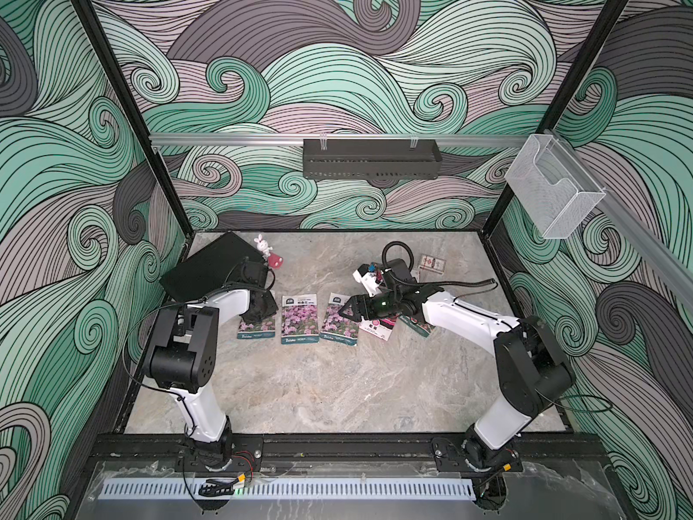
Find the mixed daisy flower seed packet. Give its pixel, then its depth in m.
(422, 329), 0.958 m
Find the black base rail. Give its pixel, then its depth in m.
(107, 453), 0.755 m
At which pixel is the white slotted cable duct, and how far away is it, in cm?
(143, 489), 71.1 cm
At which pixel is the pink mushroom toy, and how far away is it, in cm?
(276, 261), 111.7 cm
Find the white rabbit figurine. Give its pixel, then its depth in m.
(262, 245), 1.088 m
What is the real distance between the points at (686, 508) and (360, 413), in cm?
63.2
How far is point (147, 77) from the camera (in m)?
0.846
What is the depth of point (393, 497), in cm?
70.2
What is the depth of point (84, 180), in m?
0.737
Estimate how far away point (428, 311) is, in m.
0.633
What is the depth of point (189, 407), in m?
0.549
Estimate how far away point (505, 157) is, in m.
1.036
